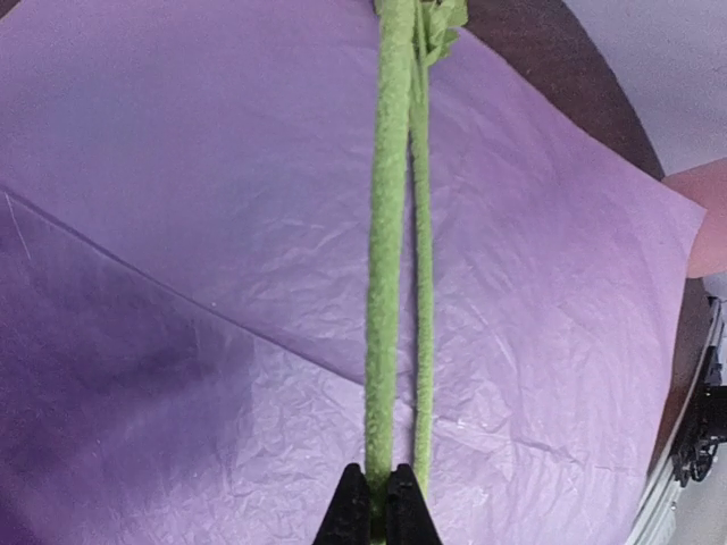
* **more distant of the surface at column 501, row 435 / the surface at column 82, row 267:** The surface at column 501, row 435
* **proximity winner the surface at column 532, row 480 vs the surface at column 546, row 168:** The surface at column 532, row 480
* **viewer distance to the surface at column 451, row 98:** 22.1 centimetres
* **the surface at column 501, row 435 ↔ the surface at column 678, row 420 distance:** 29.6 centimetres
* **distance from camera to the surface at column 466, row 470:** 17.5 centimetres
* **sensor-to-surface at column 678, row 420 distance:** 30.5 centimetres
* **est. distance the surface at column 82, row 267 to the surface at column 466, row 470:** 19.8 centimetres
